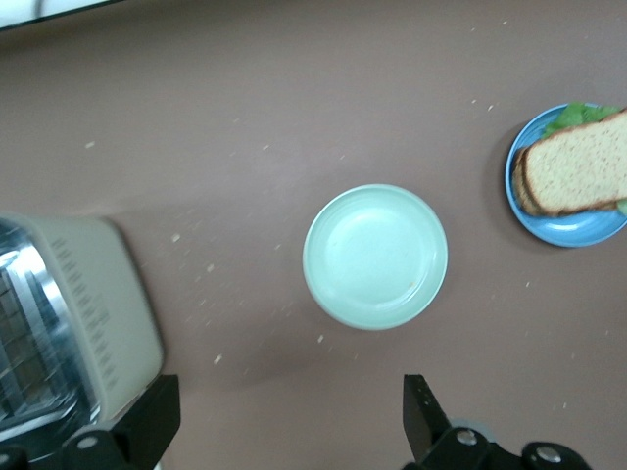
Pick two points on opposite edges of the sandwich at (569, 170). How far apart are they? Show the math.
True span ≈ 15.1 cm
Endpoints: (569, 105), (569, 213)
Span in pixels = 213 − 105 = 108 px
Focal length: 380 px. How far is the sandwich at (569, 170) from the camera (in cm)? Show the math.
Distance from the camera = focal length × true span / span in pixels = 380 × 15.1 / 108 = 53.1 cm
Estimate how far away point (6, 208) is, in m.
0.53
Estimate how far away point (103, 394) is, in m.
0.38
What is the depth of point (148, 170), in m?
0.53
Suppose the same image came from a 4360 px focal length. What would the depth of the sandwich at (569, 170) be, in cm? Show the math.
Distance from the camera = focal length × true span / span in pixels = 4360 × 15.1 / 108 = 609.6 cm
